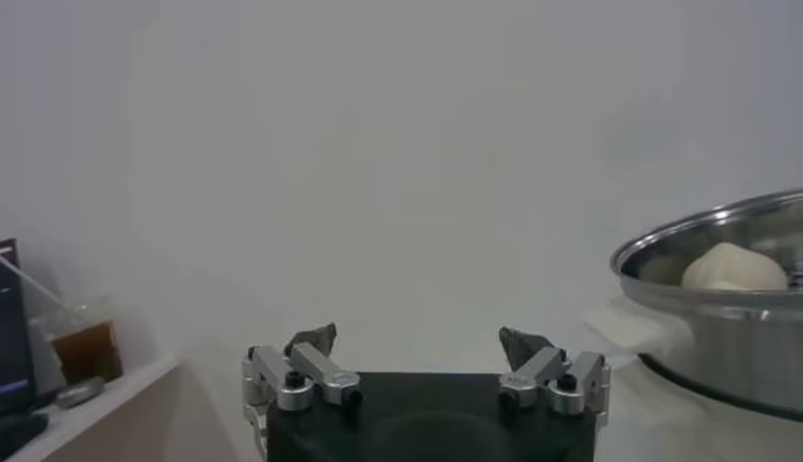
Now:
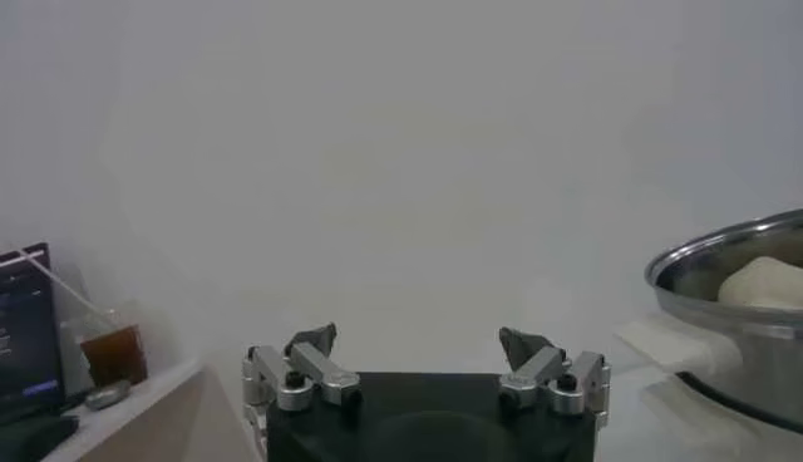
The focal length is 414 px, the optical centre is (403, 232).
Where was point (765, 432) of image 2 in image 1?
[716, 408]
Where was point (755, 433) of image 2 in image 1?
[707, 410]
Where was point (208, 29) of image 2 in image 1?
[180, 20]
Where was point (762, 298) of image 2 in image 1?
[720, 282]
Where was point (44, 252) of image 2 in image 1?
[12, 249]
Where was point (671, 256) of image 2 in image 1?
[637, 244]
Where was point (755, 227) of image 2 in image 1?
[716, 215]
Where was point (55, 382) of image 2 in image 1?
[26, 381]
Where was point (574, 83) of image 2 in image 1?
[547, 76]
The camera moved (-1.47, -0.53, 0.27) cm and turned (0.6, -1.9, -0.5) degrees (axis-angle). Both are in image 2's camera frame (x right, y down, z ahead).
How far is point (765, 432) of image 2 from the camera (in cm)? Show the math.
In image 1: (716, 408)
Lens distortion: small
Corrected for the turn = (716, 408) rotated by (-0.6, 1.9, 0.5) degrees = (738, 421)
Disparity in x = 738 − 765 = -27 px
Pixels from centre = 738 − 403 = 335 px
Depth = (focal length × move right − pixels from centre × move ahead) ÷ disparity = (414 × (-1.47) − 335 × 0.27) ÷ (-27) = (-608.58 − 90.45) ÷ (-27) = -699.03 ÷ (-27) = 25.9 cm
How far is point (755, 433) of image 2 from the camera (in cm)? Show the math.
In image 1: (707, 410)
Lens distortion: small
Corrected for the turn = (707, 410) rotated by (-0.6, 1.9, 0.5) degrees = (729, 423)
Disparity in x = 729 − 755 = -26 px
Pixels from centre = 729 − 403 = 326 px
Depth = (focal length × move right − pixels from centre × move ahead) ÷ disparity = (414 × (-1.47) − 326 × 0.27) ÷ (-26) = (-608.58 − 88.02) ÷ (-26) = -696.6 ÷ (-26) = 26.8 cm
